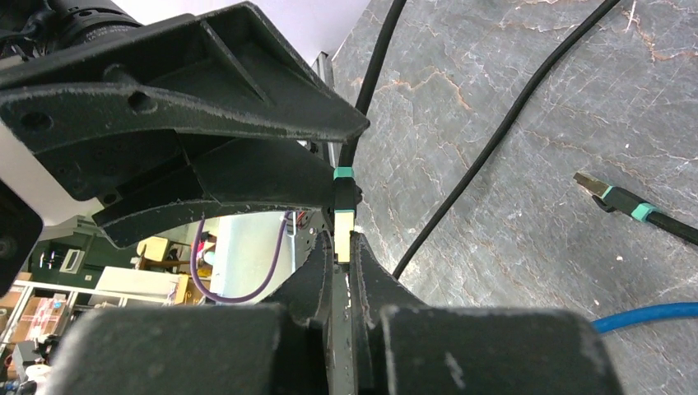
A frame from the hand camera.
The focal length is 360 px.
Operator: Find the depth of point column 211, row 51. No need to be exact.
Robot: Maybe 14 centimeters.
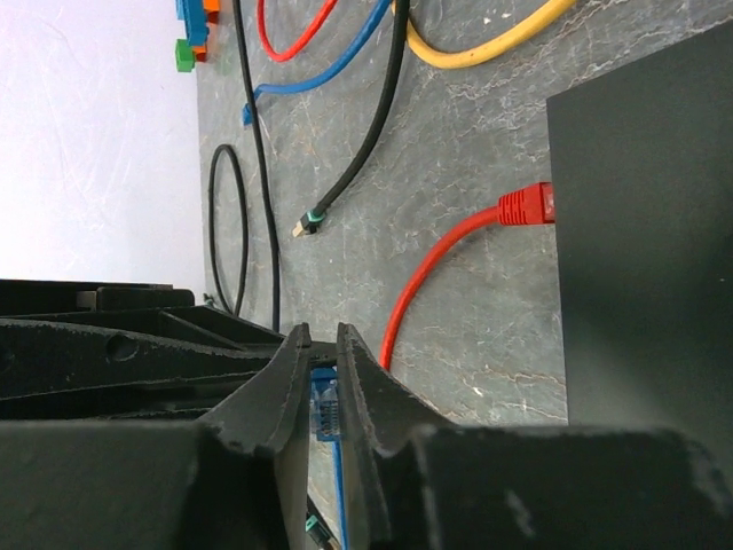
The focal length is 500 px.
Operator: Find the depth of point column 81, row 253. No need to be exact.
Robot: Maybe 78 centimeters.
